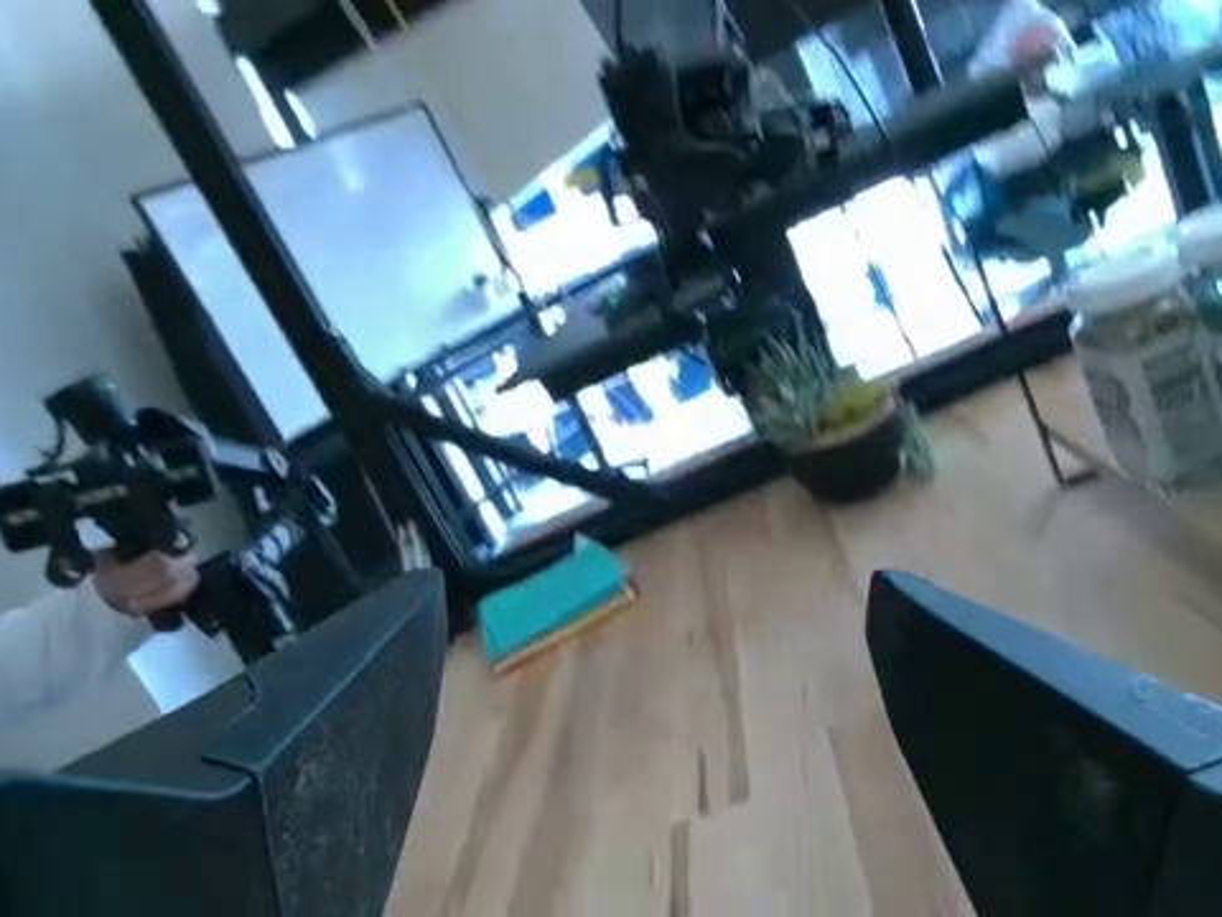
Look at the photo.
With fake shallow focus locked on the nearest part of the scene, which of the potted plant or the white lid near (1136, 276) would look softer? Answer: the potted plant
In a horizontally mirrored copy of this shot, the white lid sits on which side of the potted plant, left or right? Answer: left
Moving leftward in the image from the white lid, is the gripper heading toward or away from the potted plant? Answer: toward
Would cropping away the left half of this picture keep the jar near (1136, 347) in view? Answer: yes
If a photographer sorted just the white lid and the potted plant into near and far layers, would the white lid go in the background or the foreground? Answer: the foreground
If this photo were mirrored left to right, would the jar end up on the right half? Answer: no
